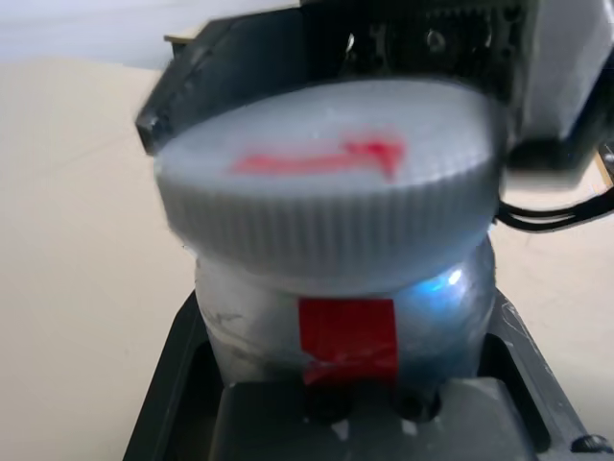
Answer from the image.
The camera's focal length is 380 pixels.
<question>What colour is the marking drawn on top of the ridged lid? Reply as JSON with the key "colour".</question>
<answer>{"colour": "red"}</answer>
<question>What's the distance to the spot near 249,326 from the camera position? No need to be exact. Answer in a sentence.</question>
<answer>The camera is 0.07 m from the spot near 249,326.</answer>
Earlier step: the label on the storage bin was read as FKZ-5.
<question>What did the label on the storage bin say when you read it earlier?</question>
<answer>The storage bin's label said FKZ-5.</answer>
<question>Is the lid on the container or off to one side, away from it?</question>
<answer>On the container</answer>
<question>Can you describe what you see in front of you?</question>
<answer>A container with a ridged, greyish-white lid is close to the camera, with black gripper parts around it. There is a marking on top of the lid and a coloured patch on the container's side. Behind them is a plain, pale surface, with some dark cables at the right.</answer>
